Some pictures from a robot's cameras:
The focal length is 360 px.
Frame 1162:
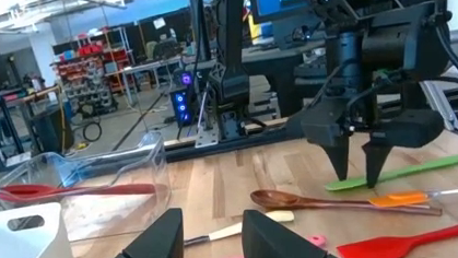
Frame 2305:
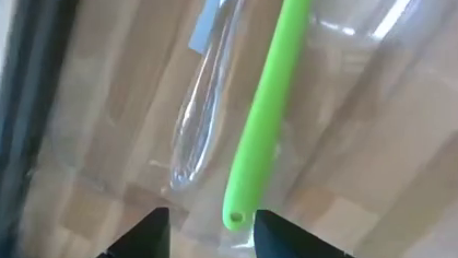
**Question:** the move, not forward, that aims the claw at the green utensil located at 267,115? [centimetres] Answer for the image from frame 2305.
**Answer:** right: 3.2, up: 1.8

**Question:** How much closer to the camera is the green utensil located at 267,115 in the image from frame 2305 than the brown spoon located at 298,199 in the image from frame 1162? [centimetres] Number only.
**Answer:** 21.7

